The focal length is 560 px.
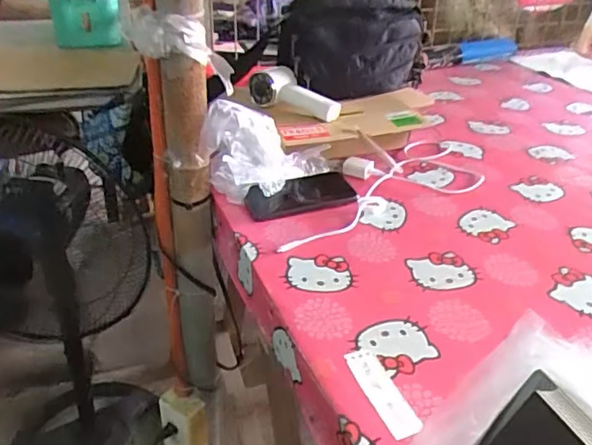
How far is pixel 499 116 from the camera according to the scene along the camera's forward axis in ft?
3.750

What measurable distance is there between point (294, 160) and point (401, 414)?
17.24 inches

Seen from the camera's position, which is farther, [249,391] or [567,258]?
[249,391]

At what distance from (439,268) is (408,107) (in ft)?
1.301

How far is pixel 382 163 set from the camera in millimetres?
915

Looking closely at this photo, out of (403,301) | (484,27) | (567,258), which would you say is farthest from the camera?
(484,27)

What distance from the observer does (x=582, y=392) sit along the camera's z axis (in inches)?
13.09

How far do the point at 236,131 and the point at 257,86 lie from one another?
179 millimetres

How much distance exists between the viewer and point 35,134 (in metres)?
1.367

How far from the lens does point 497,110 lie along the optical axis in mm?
1169

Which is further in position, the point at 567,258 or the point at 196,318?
the point at 196,318

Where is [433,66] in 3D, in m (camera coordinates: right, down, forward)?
(0.348, -0.396, 1.421)

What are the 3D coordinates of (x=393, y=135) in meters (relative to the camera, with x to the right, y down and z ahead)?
(0.161, -0.143, 0.925)

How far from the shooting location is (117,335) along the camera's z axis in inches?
62.49

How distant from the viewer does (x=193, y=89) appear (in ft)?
2.363

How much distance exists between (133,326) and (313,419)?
1.101 m

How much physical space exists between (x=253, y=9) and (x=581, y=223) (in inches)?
49.39

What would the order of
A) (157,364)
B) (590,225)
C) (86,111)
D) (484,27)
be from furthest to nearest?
(484,27) > (157,364) > (86,111) > (590,225)

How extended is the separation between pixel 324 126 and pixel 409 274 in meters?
0.311

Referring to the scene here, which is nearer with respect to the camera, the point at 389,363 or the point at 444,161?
the point at 389,363

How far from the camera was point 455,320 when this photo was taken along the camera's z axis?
62.2 centimetres

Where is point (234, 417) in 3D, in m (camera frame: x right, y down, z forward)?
(-0.139, 0.446, 1.282)

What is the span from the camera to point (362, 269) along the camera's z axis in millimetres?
704
